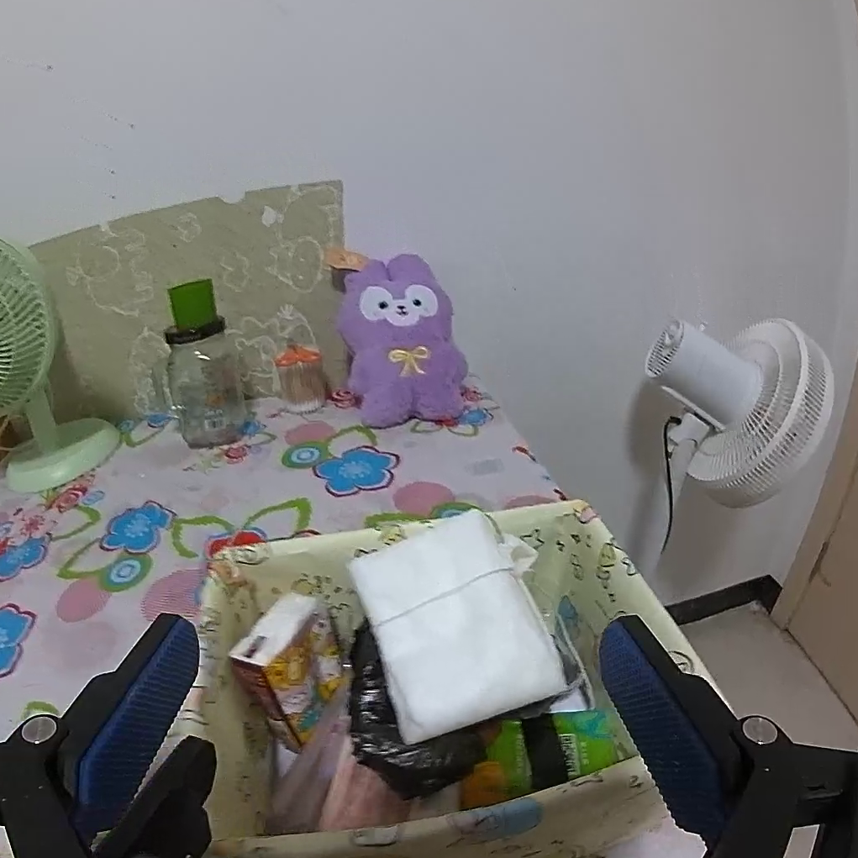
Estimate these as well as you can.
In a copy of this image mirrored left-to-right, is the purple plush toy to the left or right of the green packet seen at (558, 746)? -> right
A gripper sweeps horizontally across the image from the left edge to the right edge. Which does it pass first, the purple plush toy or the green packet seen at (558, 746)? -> the purple plush toy
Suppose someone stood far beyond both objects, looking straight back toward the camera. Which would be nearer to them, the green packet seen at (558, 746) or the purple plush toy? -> the purple plush toy
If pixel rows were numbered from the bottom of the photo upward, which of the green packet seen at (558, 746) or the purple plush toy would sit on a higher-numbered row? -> the purple plush toy
